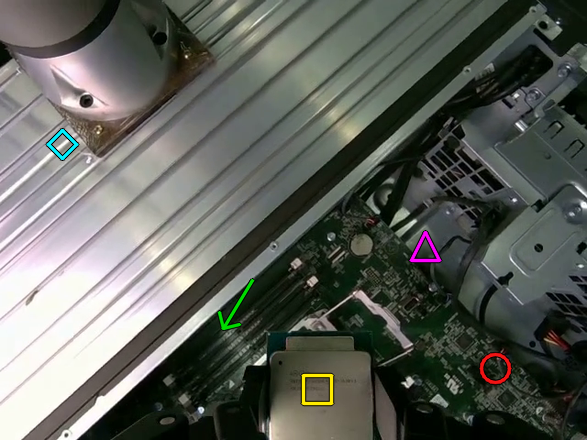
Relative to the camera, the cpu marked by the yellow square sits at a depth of 142 millimeters.
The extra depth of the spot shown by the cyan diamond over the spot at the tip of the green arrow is 57 millimeters.
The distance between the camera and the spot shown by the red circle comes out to 312 millimeters.
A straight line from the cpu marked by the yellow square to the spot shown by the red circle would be 246 millimeters long.
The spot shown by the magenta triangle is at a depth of 342 millimeters.
